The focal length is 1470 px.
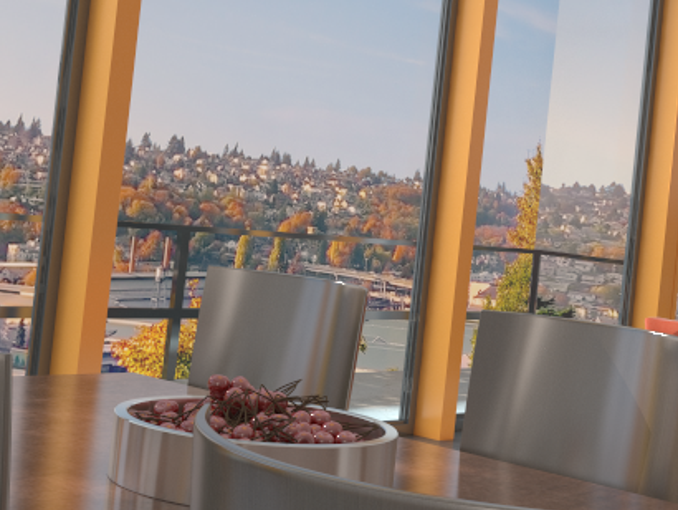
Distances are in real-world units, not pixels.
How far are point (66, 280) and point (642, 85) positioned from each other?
4258mm

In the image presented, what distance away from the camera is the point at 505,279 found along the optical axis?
7.80m

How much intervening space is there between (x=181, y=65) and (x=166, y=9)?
0.24 m

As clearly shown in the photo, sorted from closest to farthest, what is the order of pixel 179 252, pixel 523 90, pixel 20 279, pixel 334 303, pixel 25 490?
pixel 25 490 < pixel 334 303 < pixel 20 279 < pixel 179 252 < pixel 523 90

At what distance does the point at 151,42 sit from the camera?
5888mm

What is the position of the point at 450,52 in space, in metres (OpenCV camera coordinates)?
(0.55, -1.01, 7.22)

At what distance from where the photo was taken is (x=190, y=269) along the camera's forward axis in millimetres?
6176

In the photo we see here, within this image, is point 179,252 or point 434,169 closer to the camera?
point 179,252

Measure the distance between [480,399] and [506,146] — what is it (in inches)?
198

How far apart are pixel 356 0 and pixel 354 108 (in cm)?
50

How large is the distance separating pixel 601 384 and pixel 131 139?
350cm

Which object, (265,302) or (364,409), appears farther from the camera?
(364,409)

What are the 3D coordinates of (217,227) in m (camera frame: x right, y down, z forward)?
(-0.51, -0.12, 6.26)

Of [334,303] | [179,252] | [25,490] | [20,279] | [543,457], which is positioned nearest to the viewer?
[25,490]

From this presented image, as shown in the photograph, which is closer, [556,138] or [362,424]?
[362,424]

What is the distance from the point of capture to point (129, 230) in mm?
5918

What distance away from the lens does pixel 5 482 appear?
151 cm

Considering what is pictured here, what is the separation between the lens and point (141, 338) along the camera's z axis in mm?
6025

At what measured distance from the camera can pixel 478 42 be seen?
7130 mm

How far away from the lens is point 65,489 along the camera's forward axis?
2.09m

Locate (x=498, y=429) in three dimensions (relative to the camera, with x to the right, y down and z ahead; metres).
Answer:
(0.30, 0.33, 2.76)

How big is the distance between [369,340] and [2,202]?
7.15 ft

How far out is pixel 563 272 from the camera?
26.9ft
